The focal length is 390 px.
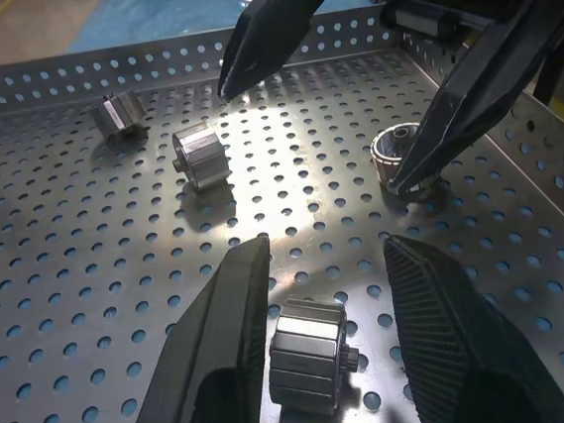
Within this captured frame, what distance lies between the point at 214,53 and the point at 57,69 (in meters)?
0.135

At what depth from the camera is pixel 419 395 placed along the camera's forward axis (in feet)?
0.277

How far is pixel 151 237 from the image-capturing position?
215 millimetres

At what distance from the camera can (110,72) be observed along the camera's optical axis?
0.339 metres

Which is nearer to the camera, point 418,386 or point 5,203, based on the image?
point 418,386

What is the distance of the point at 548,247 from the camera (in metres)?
0.175

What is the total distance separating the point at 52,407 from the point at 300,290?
4.32 inches

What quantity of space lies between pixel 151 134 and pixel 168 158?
3.9 centimetres

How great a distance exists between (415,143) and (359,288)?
79 millimetres

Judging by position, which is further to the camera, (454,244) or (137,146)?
(137,146)

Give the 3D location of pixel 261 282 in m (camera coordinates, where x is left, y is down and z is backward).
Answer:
(0.005, 0.016, -0.086)

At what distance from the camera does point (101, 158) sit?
27.8 centimetres

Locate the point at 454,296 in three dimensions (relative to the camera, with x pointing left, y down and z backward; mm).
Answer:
(-33, 16, -73)

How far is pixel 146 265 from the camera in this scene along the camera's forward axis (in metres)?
0.198

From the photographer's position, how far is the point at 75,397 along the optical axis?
5.94 inches

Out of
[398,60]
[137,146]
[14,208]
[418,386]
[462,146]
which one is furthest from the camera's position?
[398,60]

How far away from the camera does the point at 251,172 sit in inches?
9.60

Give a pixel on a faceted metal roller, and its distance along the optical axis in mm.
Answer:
(308, 359), 123 mm
